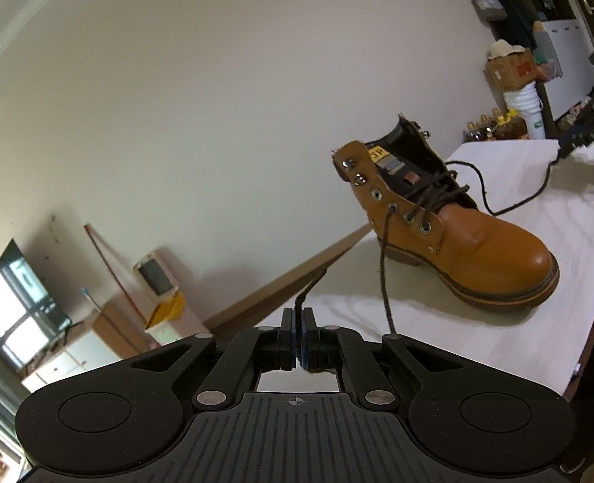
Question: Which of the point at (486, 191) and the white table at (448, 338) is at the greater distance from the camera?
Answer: That's the point at (486, 191).

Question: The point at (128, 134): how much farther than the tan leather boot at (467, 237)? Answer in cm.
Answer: The gap is 109.5 cm.

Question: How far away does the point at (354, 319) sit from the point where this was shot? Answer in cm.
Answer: Roughly 34.8 cm from the viewpoint.

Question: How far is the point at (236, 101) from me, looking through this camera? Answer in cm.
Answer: 140.4 cm from the camera.

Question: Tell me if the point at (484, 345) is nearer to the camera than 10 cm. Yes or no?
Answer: no

